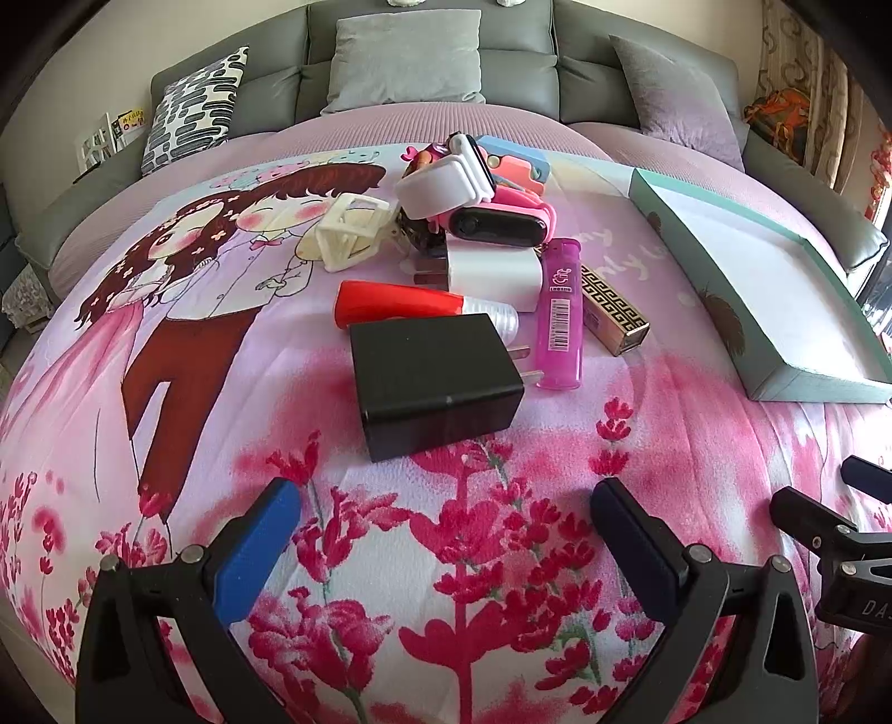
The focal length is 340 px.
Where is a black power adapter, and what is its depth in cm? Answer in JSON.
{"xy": [435, 380], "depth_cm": 10.2}
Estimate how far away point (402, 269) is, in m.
0.18
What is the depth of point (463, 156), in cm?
12.1
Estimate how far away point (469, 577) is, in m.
0.09
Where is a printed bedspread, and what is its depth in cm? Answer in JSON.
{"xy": [450, 584], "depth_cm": 8.6}
